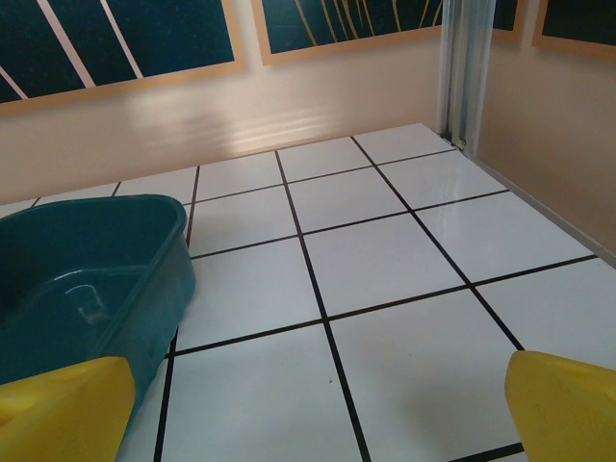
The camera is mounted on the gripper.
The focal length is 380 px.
- gripper advance to level with the dark teal tray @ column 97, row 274: 19.1 centimeters
- side offset from the fingertips to the dark teal tray: left by 17.3 centimeters
